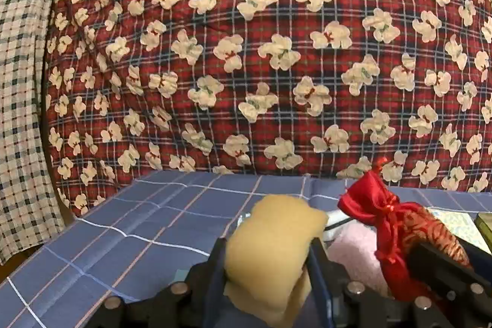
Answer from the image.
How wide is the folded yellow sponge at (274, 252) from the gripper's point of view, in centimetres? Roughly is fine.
4 centimetres.
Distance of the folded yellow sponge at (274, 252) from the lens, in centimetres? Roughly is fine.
10 centimetres.
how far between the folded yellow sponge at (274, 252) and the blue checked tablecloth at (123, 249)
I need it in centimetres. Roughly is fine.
24 centimetres.
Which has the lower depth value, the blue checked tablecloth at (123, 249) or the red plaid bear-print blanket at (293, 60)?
The blue checked tablecloth.
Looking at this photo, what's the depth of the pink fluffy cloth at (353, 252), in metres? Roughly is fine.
0.19 metres.
